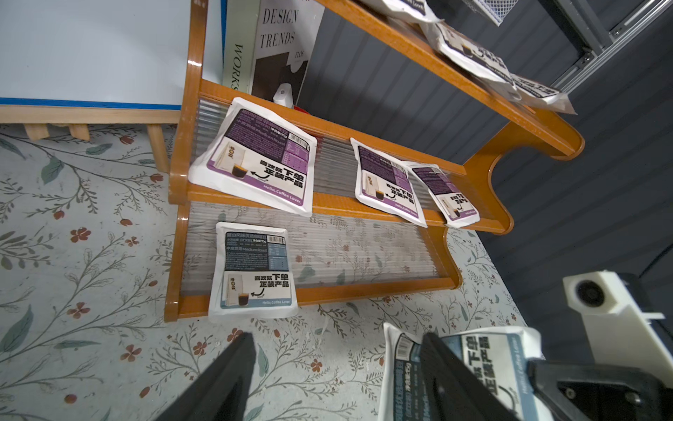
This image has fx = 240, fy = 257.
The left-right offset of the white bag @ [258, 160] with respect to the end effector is 3 in to the left.
